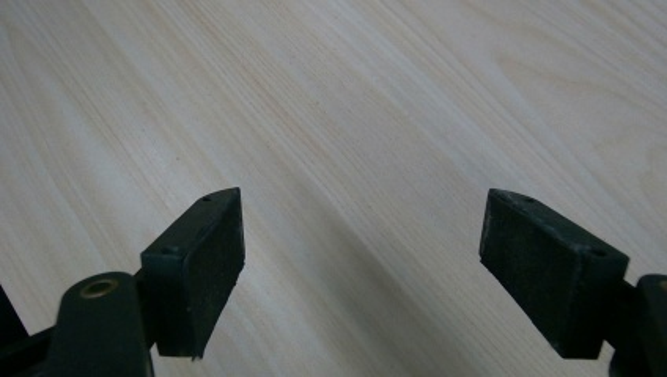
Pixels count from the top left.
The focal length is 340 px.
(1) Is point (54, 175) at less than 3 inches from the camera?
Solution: No
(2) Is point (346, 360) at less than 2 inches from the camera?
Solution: No
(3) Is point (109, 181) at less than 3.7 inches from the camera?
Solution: No
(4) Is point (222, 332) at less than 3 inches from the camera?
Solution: No
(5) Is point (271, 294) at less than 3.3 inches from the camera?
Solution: No
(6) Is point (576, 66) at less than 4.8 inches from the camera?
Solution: No
